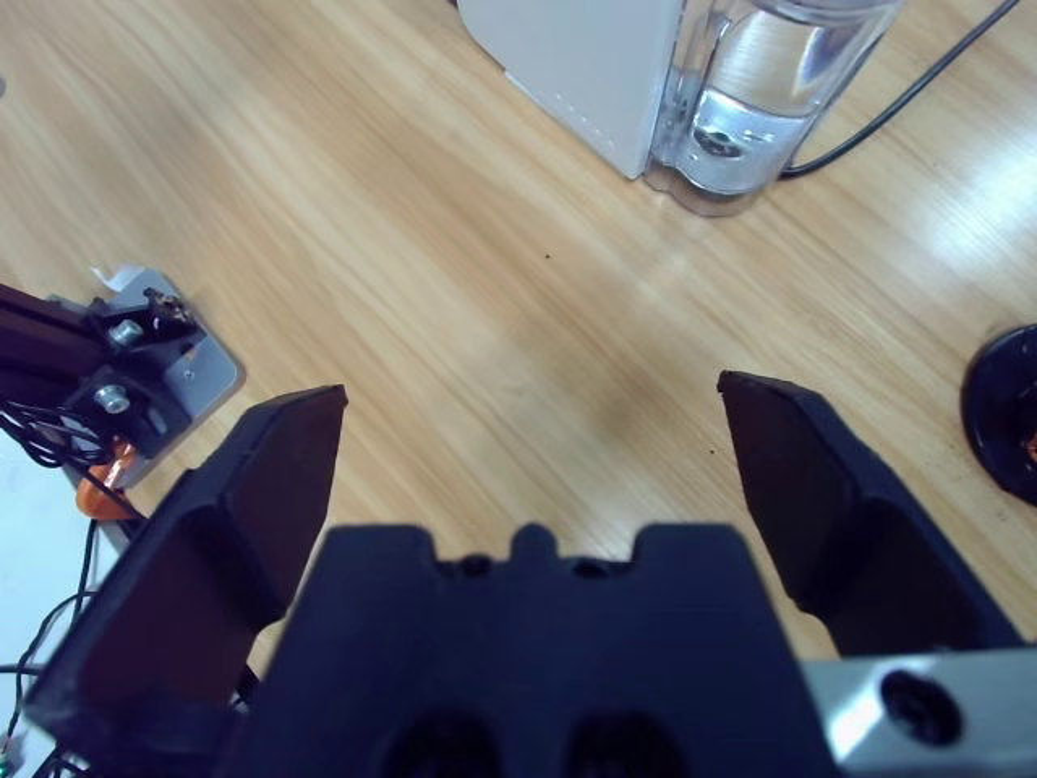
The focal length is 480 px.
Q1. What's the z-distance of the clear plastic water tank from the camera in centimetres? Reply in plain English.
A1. The range from the camera to the clear plastic water tank is 21.2 cm.

